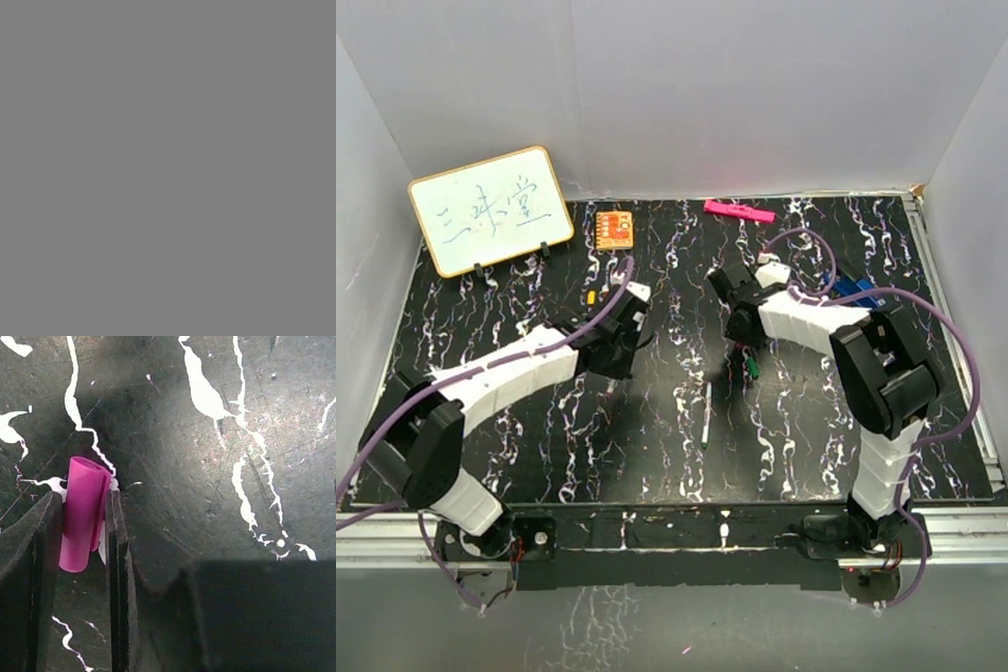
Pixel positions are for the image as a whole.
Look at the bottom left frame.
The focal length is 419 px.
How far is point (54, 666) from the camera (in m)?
0.18
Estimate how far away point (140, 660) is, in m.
0.06
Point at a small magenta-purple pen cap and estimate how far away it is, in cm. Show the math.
Pixel: (84, 496)
Endpoints: (76, 571), (91, 461)
Span in pixels = √((91 − 76)² + (571 − 461)²) = 111 px
Physical span ≈ 4.2 cm
Depth = focal length × physical span / span in pixels = 419 × 4.2 / 111 = 15.9 cm
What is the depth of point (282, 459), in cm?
14.4
